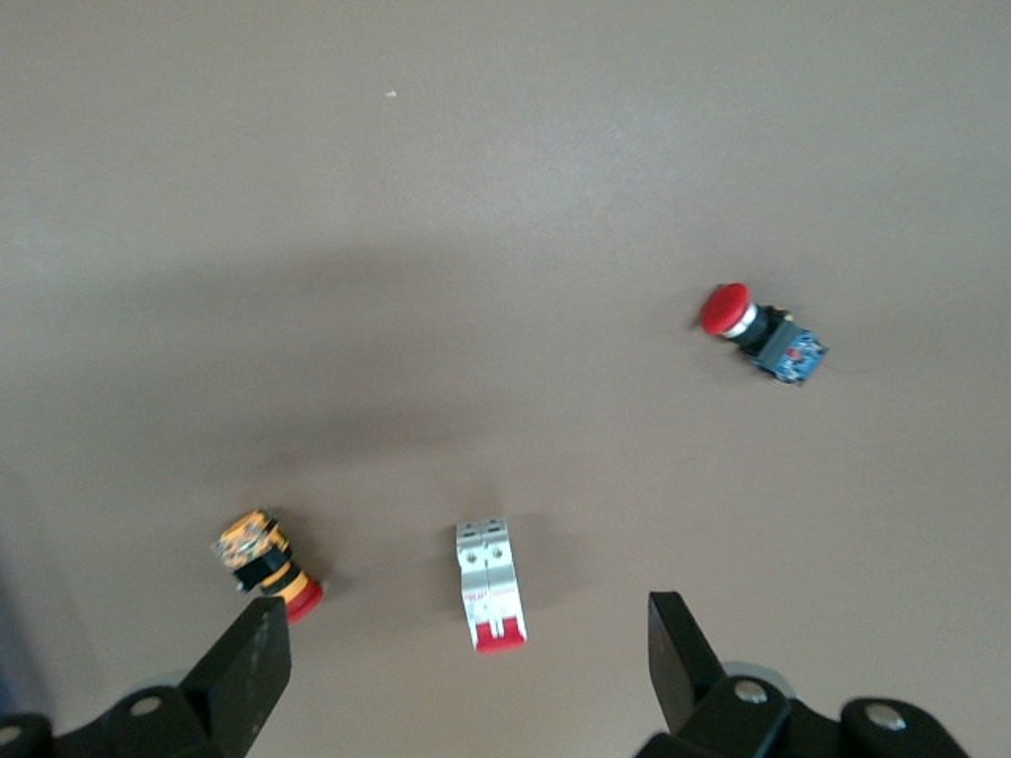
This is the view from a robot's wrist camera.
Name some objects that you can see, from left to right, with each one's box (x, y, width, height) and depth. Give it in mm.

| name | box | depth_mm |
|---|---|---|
| white circuit breaker | [457, 518, 69, 136] | 389 |
| red emergency stop button | [700, 283, 55, 53] | 389 |

